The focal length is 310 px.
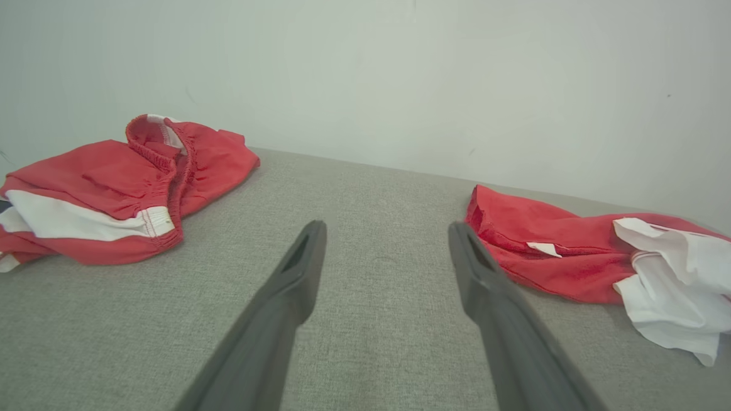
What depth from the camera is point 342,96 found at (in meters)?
0.604

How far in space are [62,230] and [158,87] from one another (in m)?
0.480

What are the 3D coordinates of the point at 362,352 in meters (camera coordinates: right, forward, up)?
(-0.002, 0.206, -0.097)

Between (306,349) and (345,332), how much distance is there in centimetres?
2.8

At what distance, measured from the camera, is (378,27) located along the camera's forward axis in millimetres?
544

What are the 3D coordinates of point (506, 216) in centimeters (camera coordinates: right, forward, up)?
(15.2, 32.6, -1.2)

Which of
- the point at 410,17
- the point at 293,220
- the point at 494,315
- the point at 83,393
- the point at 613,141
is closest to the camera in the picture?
the point at 494,315

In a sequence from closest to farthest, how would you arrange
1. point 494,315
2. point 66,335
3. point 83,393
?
1. point 494,315
2. point 83,393
3. point 66,335

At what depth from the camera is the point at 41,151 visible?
663 millimetres

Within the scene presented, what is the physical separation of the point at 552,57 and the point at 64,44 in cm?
92.3

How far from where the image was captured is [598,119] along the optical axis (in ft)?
2.044

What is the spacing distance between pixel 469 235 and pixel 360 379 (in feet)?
0.470

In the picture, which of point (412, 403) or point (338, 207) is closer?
point (412, 403)

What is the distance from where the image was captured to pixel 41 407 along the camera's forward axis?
0.527 ft

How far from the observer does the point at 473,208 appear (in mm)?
341

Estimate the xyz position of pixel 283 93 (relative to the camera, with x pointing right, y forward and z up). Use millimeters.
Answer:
(-160, 601, 220)

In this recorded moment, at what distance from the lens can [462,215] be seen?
361 millimetres

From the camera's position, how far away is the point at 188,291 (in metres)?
0.227

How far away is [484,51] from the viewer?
56.1 centimetres

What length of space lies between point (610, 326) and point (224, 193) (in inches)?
15.14

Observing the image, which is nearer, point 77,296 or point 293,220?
point 77,296

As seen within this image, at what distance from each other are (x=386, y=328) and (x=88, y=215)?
24.4 cm
